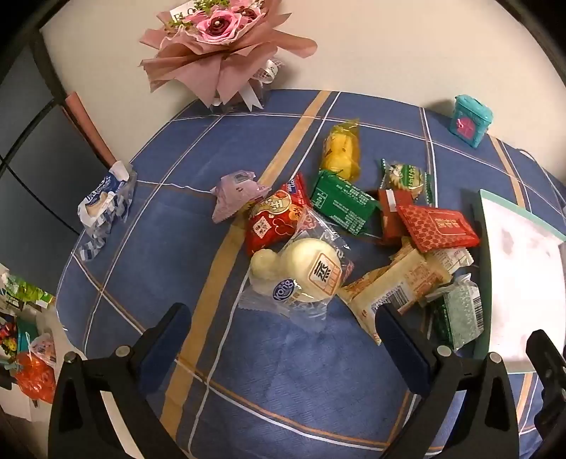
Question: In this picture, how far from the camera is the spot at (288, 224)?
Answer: 0.219 meters

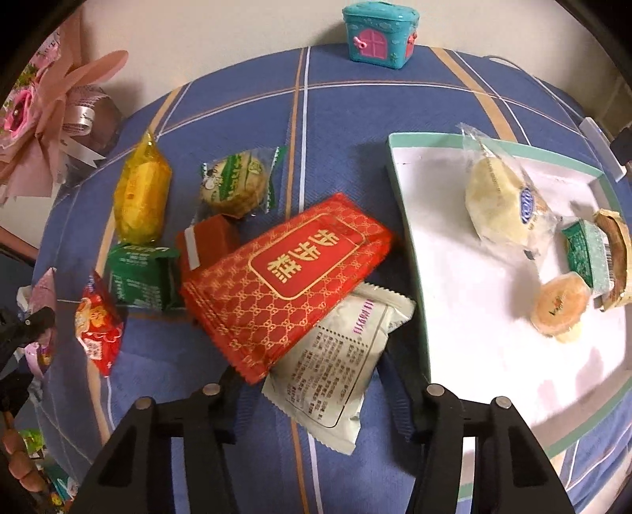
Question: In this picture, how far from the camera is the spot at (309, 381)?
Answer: 0.095 meters

